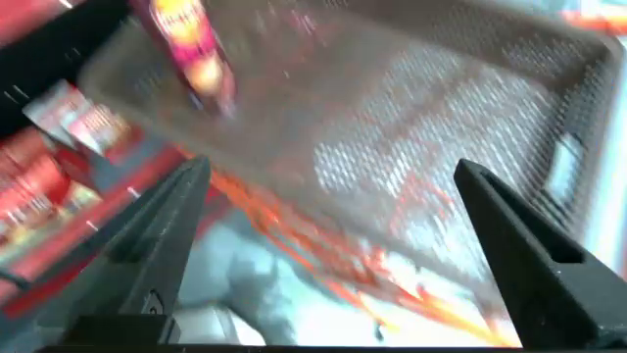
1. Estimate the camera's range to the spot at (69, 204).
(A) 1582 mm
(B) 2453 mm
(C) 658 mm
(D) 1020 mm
(C) 658 mm
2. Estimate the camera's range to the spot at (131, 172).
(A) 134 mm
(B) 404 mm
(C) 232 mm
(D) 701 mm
(D) 701 mm
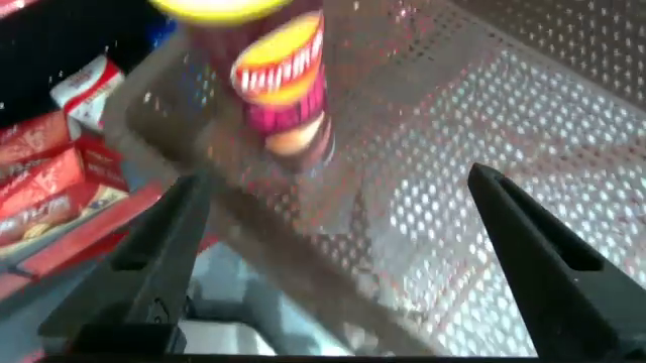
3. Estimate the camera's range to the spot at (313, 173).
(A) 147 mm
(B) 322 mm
(B) 322 mm
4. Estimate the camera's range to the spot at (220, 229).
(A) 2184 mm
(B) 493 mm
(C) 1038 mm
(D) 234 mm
(D) 234 mm
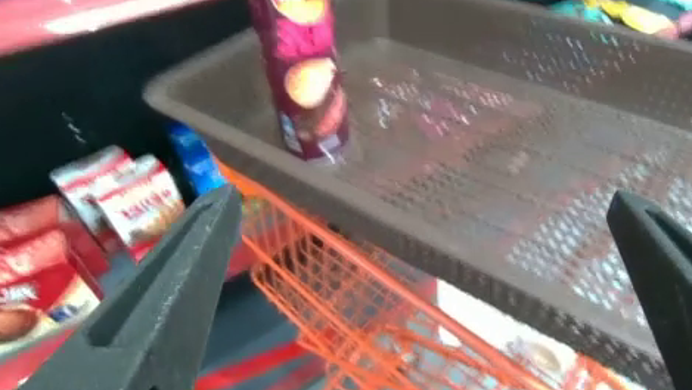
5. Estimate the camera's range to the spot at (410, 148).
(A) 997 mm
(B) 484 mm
(B) 484 mm
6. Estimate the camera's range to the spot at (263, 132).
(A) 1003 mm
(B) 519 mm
(B) 519 mm
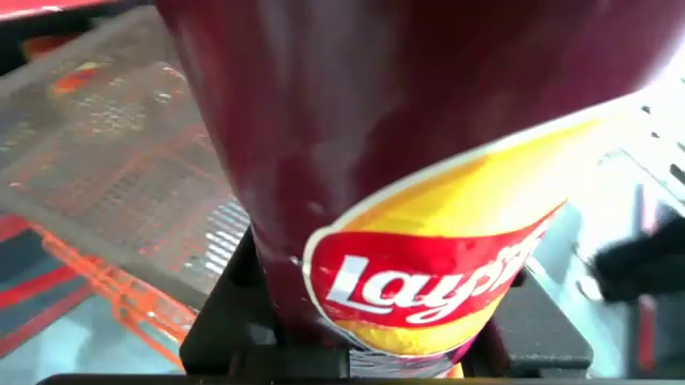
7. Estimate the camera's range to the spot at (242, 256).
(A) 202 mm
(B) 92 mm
(B) 92 mm
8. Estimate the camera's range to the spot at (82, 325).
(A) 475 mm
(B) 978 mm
(B) 978 mm
